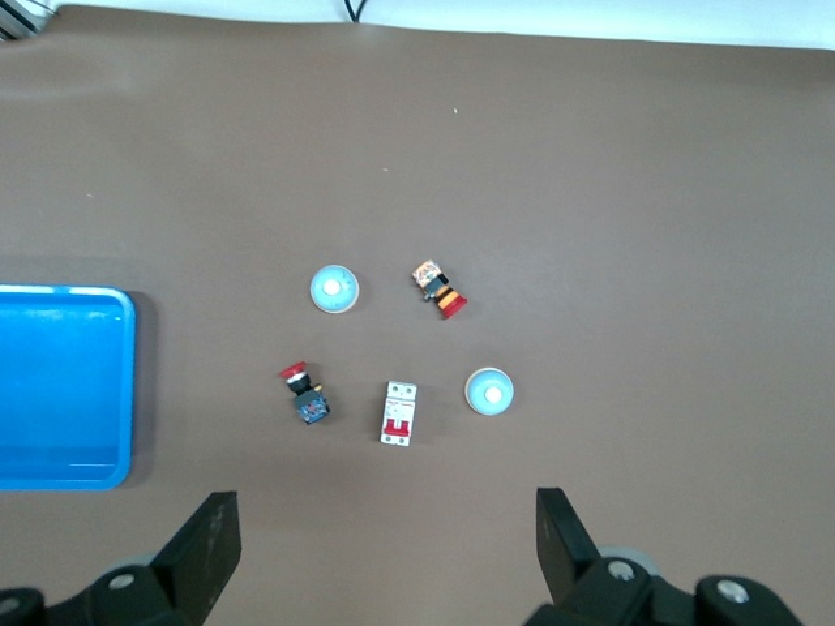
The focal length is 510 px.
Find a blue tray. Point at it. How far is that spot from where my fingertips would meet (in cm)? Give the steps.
Where the fingertips would meet: pixel (387, 498), depth ≈ 16.4 cm
Blue tray: pixel (68, 338), depth ≈ 67.5 cm
Forward = object depth − fingertip depth = 67.5 − 16.4 = 51.1 cm
Right of the fingertips ≈ -46.4 cm
Down from the fingertips ≈ -2.8 cm
Straight-line distance = √(forward² + right² + down²) = √(51.1² + (-46.4)² + (-2.8)²) = 69.1 cm
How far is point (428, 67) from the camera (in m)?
0.700
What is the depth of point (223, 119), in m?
0.690
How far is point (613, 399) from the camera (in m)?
0.693
